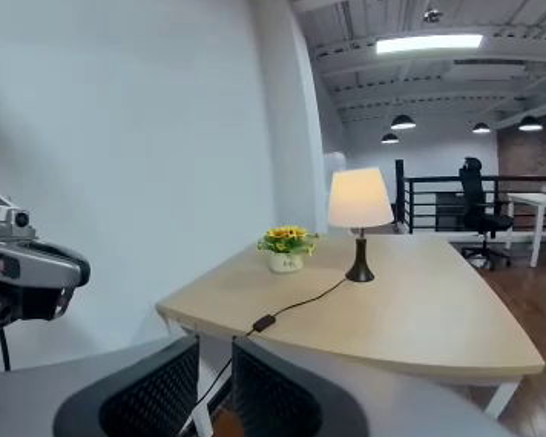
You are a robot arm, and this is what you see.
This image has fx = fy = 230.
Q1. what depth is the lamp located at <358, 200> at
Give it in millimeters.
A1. The depth is 684 millimeters.

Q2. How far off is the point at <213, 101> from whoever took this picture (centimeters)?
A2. 98.6 centimeters or so.

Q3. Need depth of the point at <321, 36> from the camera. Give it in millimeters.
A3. The depth is 2654 millimeters.

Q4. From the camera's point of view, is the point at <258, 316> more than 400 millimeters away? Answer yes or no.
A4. yes

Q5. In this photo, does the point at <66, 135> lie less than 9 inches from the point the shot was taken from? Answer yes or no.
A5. no

